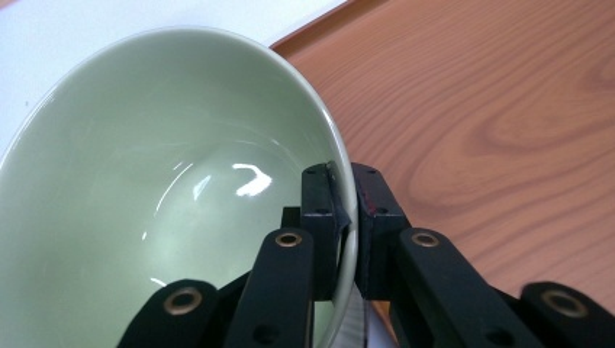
<question>Estimate the distance between the camera and the pale green bowl at column 166, row 180. (in millimeters) Roughly is fine. Return JSON.</question>
<answer>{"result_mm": 166}</answer>
<question>Estimate how far from the lens the surface at column 573, row 90 is. (in millimeters) Roughly is fine. Return JSON.</question>
<answer>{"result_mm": 178}</answer>
<question>Judge whether the surface at column 134, row 241 lies more than 400 millimetres away from the camera. Return JSON.</question>
<answer>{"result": false}</answer>
<question>From where this photo was taken, how far away is the surface at column 380, row 277 (millimeters)? Roughly is fine. Return JSON.</question>
<answer>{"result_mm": 80}</answer>
<question>closer to camera: the surface at column 150, row 110 or the surface at column 271, row 45? Return JSON.</question>
<answer>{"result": "surface at column 150, row 110"}</answer>
